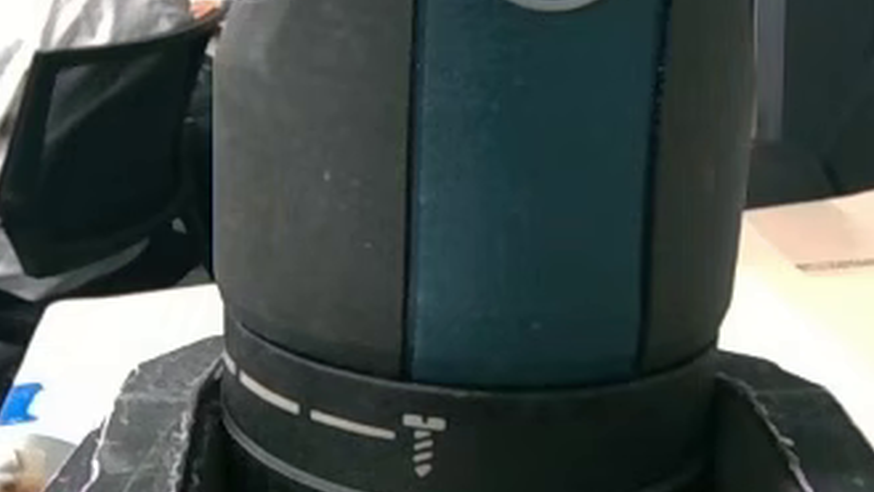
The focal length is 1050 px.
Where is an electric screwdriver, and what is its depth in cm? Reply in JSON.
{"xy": [484, 67], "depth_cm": 6.4}
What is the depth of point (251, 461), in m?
0.077
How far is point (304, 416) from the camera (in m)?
0.072
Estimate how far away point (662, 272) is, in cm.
6.9
